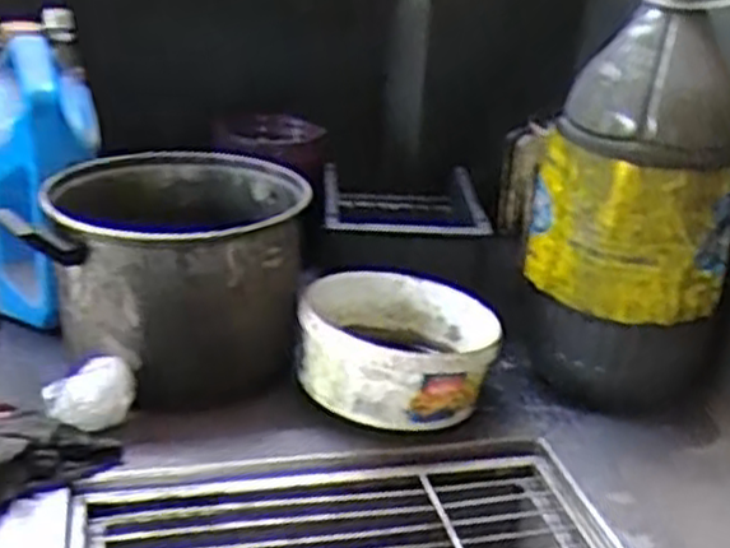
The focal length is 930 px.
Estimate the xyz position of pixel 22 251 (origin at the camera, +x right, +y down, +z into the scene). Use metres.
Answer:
(-0.360, -0.023, 0.998)

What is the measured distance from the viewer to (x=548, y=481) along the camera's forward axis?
0.861m

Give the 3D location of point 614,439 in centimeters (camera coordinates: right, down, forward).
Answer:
(24.6, 16.3, 90.9)

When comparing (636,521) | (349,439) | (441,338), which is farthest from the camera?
(441,338)

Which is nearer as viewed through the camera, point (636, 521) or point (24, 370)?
point (636, 521)

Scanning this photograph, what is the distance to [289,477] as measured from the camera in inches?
33.46

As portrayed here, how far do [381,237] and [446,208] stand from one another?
25.1 centimetres

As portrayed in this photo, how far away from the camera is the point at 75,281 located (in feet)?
2.949

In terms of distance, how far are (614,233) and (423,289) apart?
0.830 feet

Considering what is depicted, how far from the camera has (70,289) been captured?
0.915 m

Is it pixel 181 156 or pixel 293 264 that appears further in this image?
pixel 181 156

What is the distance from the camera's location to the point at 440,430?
904 mm

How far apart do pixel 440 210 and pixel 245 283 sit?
479 mm

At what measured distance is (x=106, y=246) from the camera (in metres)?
0.843

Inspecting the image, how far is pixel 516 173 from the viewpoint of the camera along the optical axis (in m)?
1.081

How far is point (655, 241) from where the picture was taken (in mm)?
860

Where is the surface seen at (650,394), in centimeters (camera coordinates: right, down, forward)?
(30.0, 12.7, 96.8)

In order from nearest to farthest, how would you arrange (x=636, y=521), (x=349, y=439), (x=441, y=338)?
(x=636, y=521) < (x=349, y=439) < (x=441, y=338)

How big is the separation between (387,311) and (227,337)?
20.2cm

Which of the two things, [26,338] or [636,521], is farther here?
[26,338]

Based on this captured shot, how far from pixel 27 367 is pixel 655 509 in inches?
28.30

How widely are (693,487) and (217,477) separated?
432 mm

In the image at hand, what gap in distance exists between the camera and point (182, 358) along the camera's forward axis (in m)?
0.922
